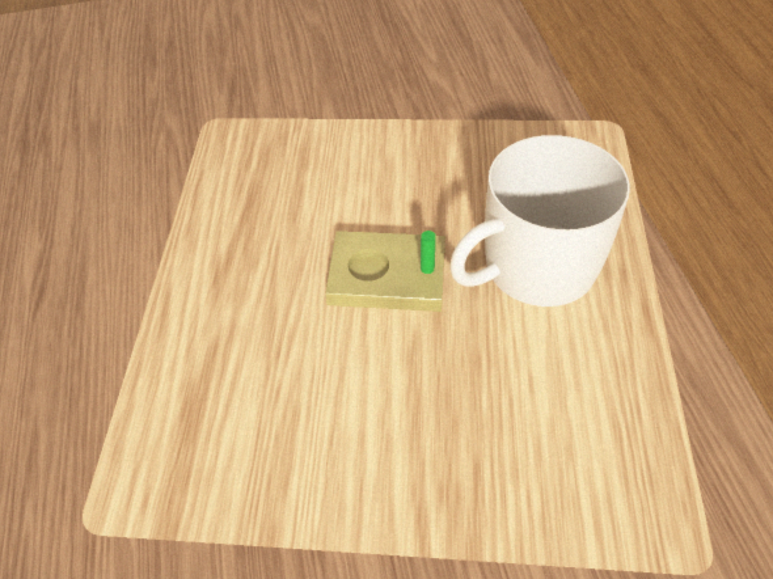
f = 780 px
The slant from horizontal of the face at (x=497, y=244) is 87 deg.
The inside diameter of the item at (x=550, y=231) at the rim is 0.09 m.
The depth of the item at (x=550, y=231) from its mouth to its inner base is 0.09 m.
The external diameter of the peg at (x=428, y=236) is 0.01 m.
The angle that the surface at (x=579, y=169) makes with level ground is 89 deg.
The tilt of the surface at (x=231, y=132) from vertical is 90 deg.
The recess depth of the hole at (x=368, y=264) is 0.01 m.
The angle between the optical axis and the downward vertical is 38 deg.
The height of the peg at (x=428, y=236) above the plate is 0.04 m.
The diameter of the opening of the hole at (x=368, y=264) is 0.03 m.
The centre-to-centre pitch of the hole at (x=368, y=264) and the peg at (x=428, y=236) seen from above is 0.04 m.
